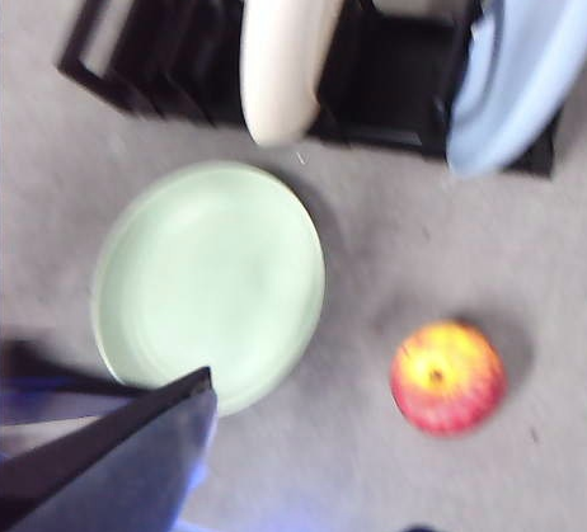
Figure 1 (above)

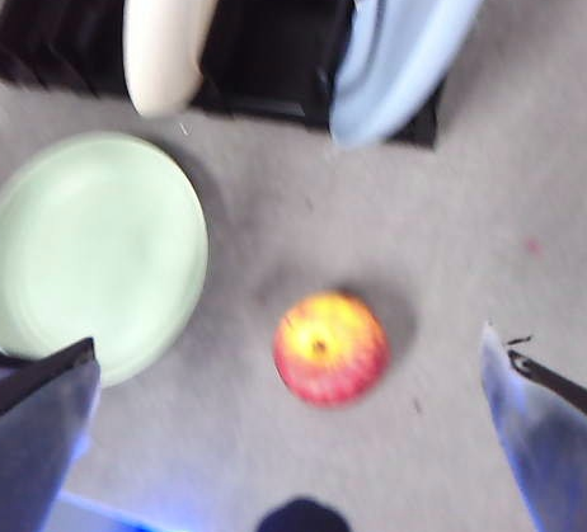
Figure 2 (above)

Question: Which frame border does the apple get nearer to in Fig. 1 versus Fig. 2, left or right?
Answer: Right.

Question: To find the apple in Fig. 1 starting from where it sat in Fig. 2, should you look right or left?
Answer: Right.

